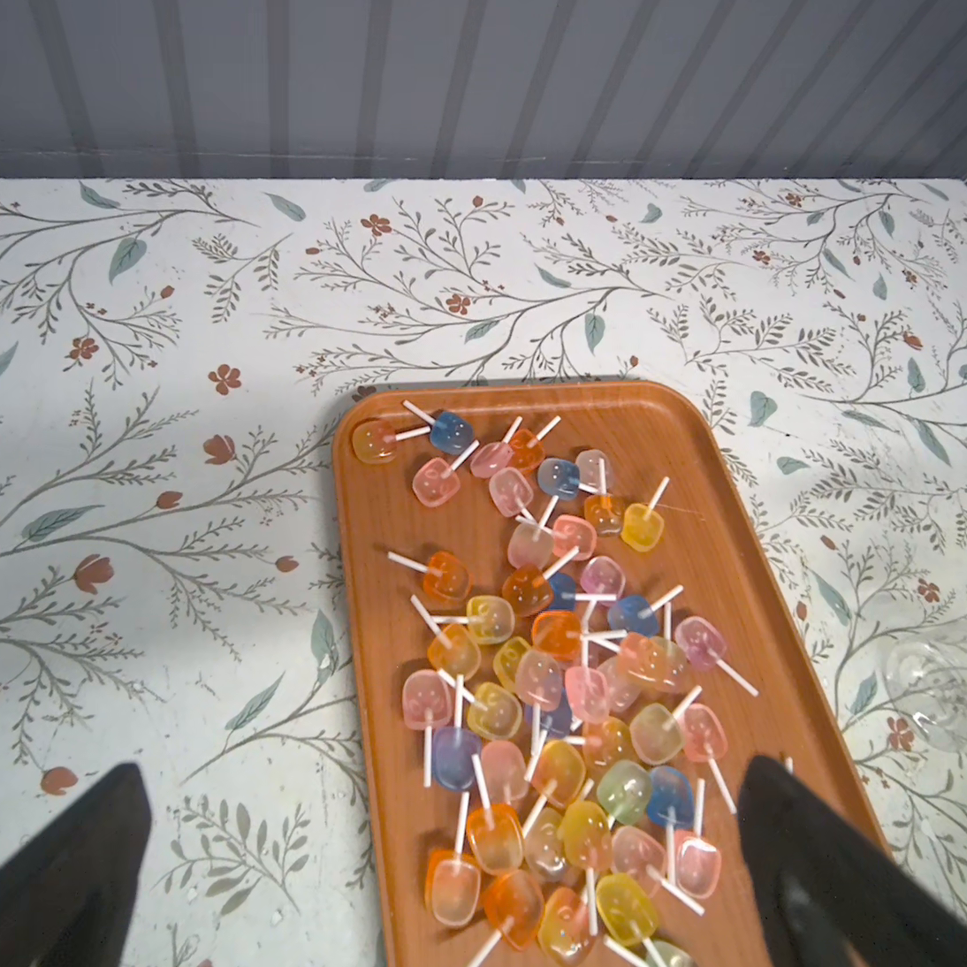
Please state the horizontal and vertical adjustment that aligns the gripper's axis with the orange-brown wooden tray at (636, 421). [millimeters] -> right by 117 mm / down by 56 mm
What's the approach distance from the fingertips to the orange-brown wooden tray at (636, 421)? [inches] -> approx. 10.2 in
